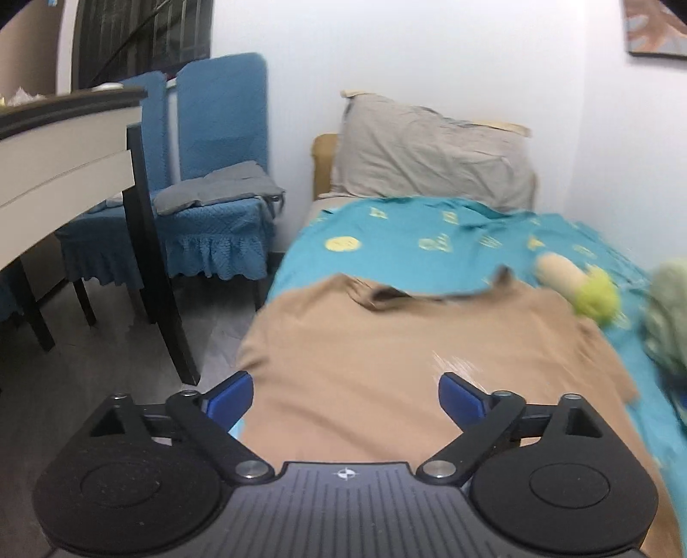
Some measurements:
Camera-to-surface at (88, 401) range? 698 mm.
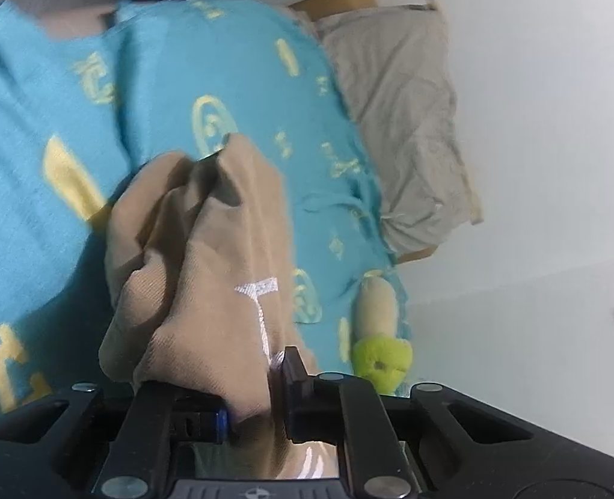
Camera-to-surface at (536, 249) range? 1455 mm.
